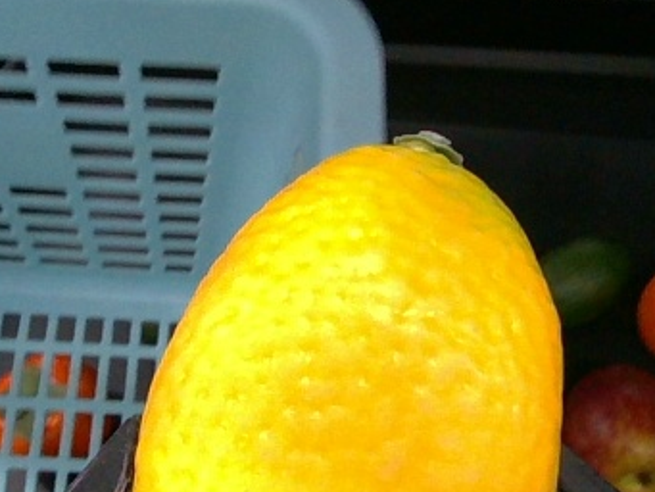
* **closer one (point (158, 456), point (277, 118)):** Point (158, 456).
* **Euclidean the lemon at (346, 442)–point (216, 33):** 0.174 metres.
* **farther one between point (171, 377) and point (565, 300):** Point (565, 300).
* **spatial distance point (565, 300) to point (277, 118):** 0.362 metres.
